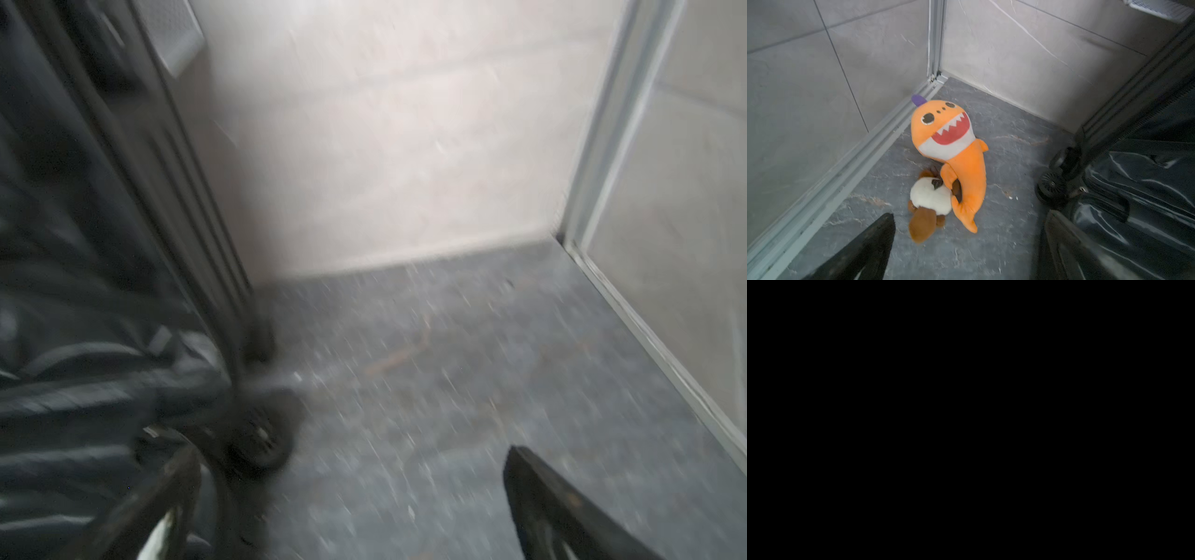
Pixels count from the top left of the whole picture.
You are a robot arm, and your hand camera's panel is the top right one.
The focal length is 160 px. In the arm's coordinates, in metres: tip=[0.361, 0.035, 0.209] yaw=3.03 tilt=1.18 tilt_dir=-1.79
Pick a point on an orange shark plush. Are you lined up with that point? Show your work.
Orange shark plush: at (947, 135)
Spot straight below the gripper: (940, 255)
Gap right in the image ≈ -0.013 m (measured in the arm's xy plane; from this camera angle, the point appears right of the landing spot)
Gap up in the image ≈ 0.150 m
Image right, in the arm's axes = (cos(yaw), sin(yaw)) = (cos(3.03), sin(3.03)) = (-0.994, 0.111)
Image up, in the arm's axes = (-sin(yaw), cos(yaw)) = (-0.111, -0.994)
Move = gap right × image right + gap up × image up = -0.013 × (-0.994, 0.111) + 0.150 × (-0.111, -0.994) = (-0.004, -0.151) m
Goal = tip + move = (0.361, 0.035) + (-0.004, -0.151) = (0.357, -0.116) m
Distance to move = √((-0.004)² + (-0.151)²) = 0.151 m
Lined up (within 0.02 m)? 0.151 ≥ 0.02, so no
